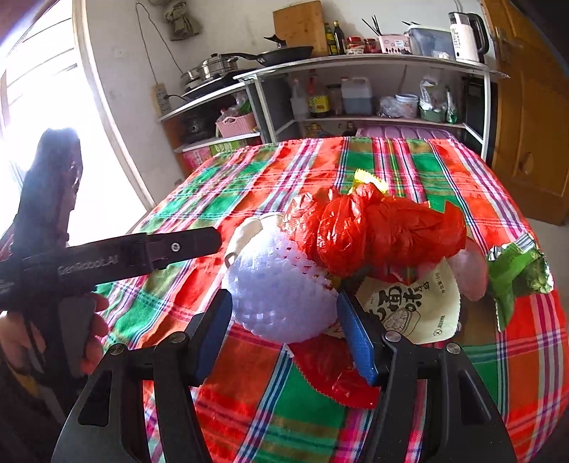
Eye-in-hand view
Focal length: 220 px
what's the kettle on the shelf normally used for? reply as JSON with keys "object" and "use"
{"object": "kettle", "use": "boiling water"}
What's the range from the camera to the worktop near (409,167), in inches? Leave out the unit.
10.6
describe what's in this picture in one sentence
A black gripper reaches over a table with a colourful striped cover, where a pale crinkled bundle, a shiny red bundle and other crumpled items are piled up, with shelves of kitchenware behind.
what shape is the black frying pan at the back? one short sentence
It's round and shallow with a long handle.
